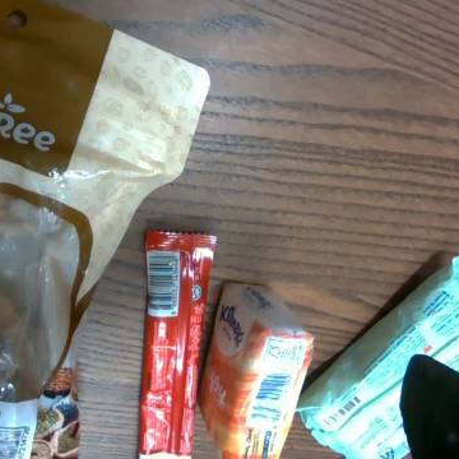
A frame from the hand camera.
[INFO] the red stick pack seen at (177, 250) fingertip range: 10.4 centimeters
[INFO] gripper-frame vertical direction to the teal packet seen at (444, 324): down
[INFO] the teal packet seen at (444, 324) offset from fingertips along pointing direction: 10.8 centimeters
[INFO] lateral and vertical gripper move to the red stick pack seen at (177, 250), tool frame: 0.1 centimeters to the left, 2.3 centimeters down
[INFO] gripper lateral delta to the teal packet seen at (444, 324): 14.4 centimeters to the right
